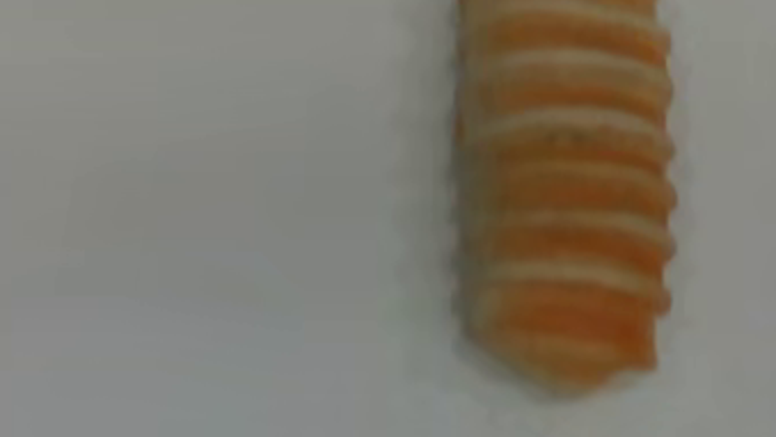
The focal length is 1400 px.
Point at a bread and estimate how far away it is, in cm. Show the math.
Location: (566, 145)
Edges: (461, 151), (671, 143)
Size in the image = √((671 − 461)² + (151 − 143)²) = 210 px
True size ≈ 5.9 cm
Distance = focal length × true size / size in the image = 1400 × 5.9 / 210 = 39.3 cm
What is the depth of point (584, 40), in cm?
38.4
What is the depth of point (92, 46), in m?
0.405
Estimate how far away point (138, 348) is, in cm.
37.8
